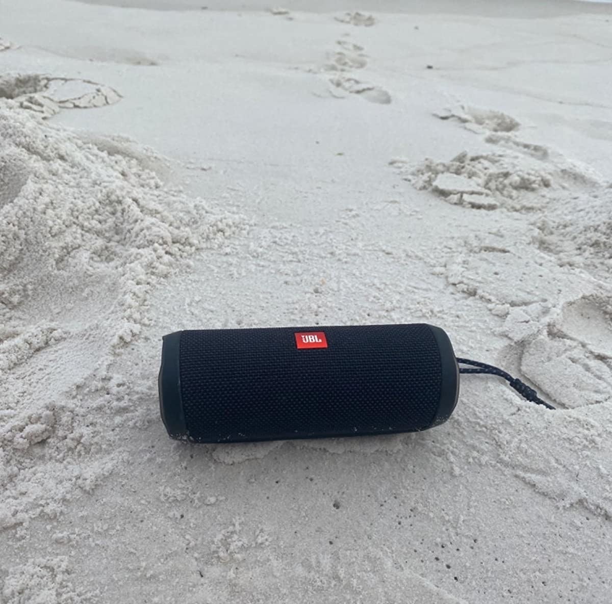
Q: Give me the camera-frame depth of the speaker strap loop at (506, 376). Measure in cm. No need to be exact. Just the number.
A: 53
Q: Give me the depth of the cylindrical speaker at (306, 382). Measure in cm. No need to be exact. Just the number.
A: 47
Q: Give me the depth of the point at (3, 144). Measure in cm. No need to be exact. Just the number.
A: 66
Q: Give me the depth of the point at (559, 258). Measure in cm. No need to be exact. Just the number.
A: 66
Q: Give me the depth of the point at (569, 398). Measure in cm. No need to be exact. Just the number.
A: 53
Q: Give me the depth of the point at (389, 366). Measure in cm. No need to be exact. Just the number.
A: 48
